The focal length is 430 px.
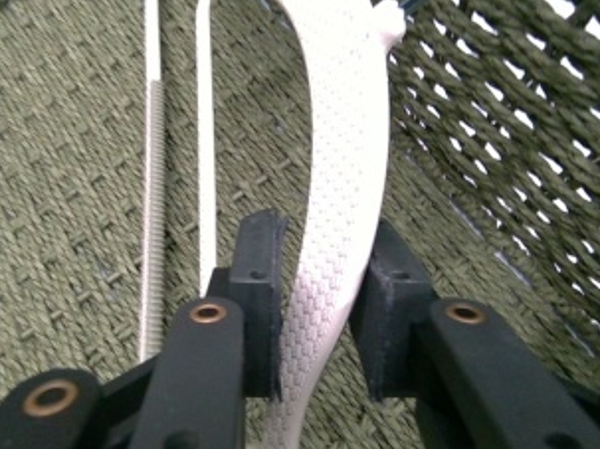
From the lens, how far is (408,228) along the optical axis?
18.1cm

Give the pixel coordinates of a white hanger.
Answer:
(337, 212)

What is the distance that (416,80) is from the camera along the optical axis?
0.161m

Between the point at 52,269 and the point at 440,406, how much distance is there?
6.47 inches

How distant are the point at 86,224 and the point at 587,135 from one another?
0.595 ft

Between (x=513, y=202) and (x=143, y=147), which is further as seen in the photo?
(x=143, y=147)

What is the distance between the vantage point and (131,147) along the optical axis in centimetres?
19.4

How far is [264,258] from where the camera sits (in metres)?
0.081

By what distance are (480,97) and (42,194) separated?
0.596ft

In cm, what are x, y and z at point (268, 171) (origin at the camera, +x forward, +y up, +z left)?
(19.0, 2.4, 1.4)

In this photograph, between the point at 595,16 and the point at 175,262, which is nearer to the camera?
the point at 595,16

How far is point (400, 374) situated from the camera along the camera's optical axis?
0.258ft

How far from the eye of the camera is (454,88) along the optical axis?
149mm

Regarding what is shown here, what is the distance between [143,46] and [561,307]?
222 millimetres

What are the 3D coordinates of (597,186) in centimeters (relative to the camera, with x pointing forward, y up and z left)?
(12.4, 1.0, -8.2)

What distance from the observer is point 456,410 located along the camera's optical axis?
6.7cm

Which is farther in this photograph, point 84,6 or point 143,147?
point 84,6

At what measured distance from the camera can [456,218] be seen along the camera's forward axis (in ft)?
0.598
